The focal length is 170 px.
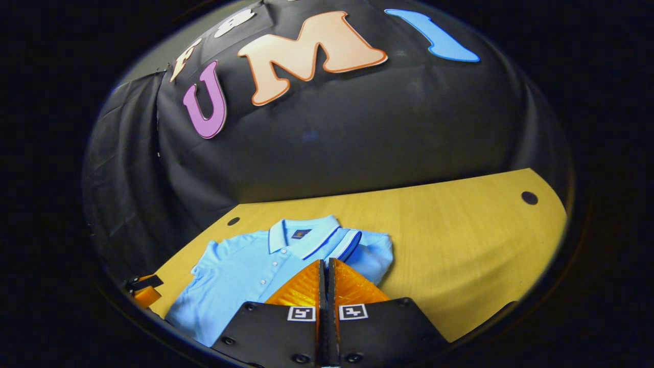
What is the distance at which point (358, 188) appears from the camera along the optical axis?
0.422 m

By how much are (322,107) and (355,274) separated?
1.188 feet

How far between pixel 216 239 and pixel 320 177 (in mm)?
376

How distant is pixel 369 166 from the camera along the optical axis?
381 millimetres

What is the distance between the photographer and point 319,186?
44.8 centimetres

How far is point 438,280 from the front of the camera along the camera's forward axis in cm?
13.5

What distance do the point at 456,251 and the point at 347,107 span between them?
0.369 metres

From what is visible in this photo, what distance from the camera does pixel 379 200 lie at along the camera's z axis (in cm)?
35.9

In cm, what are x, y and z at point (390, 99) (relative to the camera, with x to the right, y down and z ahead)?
(13.5, -21.6, 28.4)

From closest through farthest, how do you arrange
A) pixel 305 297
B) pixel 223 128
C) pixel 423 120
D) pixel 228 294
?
pixel 305 297, pixel 228 294, pixel 423 120, pixel 223 128

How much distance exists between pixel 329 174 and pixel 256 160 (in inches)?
8.76

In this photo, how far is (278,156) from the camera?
0.423 m

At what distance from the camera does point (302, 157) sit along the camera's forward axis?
41.1 cm

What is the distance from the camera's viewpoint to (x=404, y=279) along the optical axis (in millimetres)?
160

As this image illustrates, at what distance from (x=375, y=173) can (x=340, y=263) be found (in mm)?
300

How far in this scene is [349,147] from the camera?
0.368 meters

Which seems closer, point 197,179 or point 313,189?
point 313,189

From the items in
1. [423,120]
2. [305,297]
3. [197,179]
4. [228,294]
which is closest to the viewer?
[305,297]

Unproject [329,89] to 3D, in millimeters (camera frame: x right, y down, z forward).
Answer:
(5, -253, 304)

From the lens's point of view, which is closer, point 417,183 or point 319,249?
point 319,249

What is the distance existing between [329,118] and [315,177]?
6.99 inches

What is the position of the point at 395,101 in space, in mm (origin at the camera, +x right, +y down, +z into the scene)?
(145, -212, 283)

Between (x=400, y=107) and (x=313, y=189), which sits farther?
(x=313, y=189)
